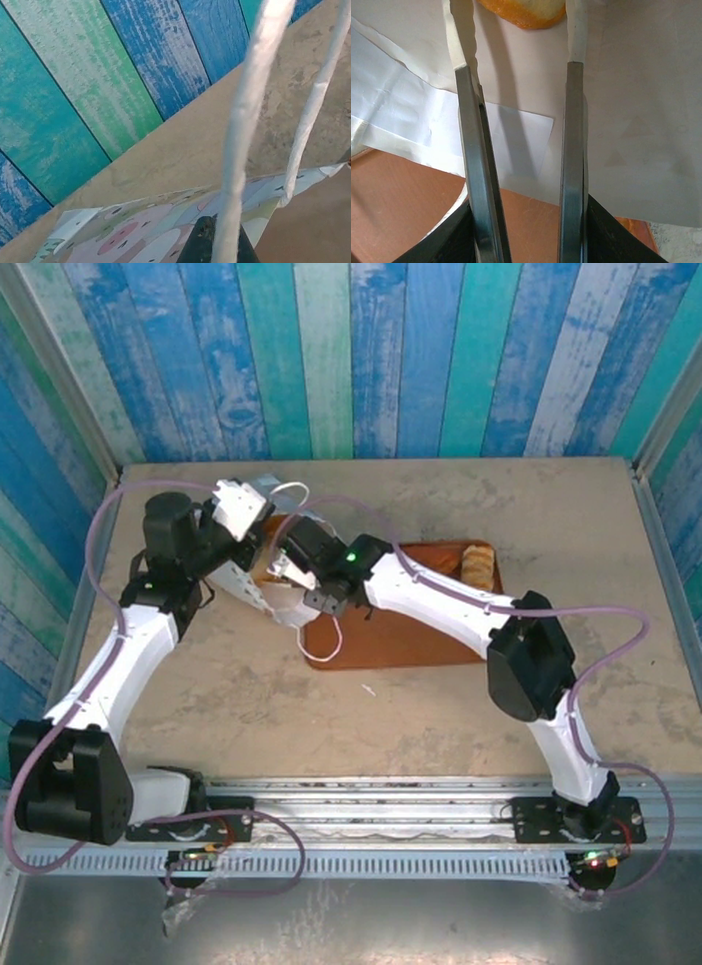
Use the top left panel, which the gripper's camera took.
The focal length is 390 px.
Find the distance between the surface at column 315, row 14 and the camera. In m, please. 0.621 m
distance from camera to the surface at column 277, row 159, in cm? 44.9 cm
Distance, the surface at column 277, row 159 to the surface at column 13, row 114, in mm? 309 mm
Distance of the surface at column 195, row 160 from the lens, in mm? 493 mm
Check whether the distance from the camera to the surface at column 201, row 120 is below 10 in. No
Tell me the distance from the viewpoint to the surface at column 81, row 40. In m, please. 0.473 m
